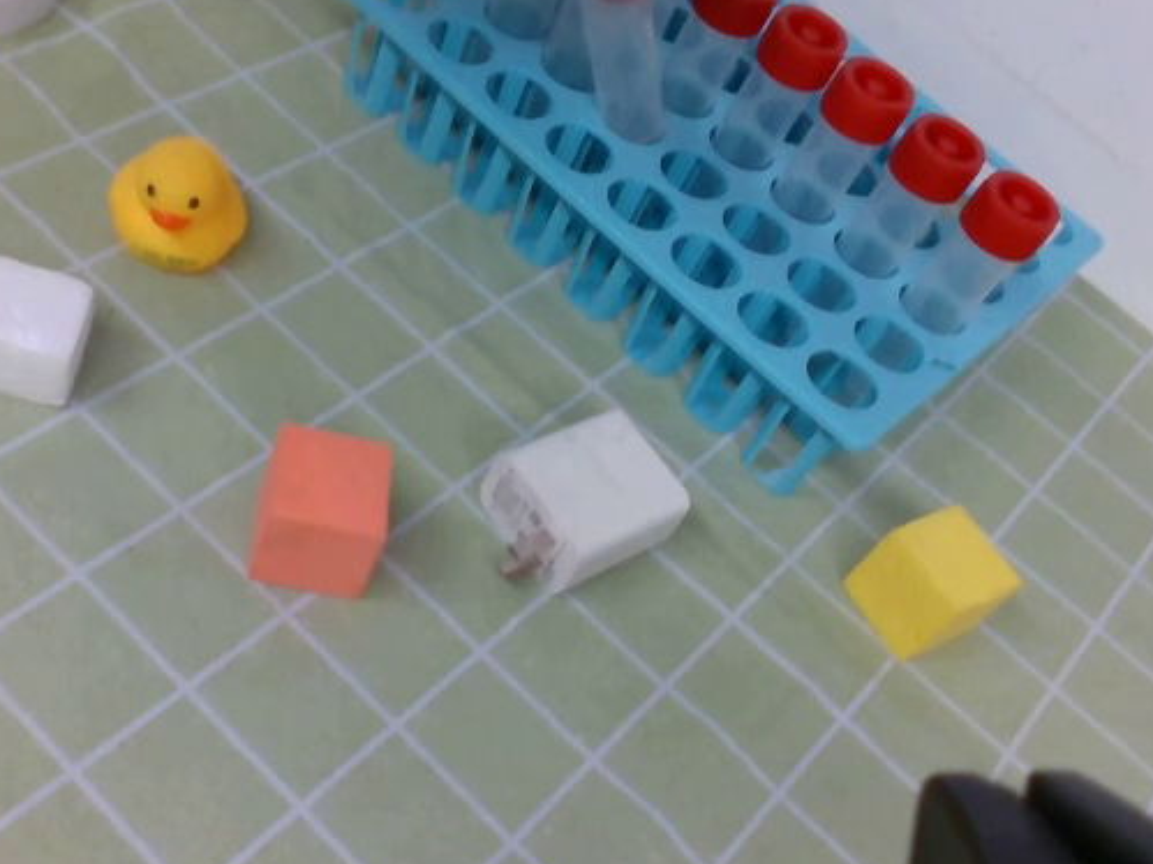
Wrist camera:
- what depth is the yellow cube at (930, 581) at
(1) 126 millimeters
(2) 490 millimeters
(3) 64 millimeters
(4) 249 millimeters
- 2
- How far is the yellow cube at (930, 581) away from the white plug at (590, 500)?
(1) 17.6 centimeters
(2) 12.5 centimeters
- 2
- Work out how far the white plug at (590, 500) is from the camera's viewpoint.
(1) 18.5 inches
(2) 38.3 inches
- 1
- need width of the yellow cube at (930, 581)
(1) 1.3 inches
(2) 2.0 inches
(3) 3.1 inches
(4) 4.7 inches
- 2
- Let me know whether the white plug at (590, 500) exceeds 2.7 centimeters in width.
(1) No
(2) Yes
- 2
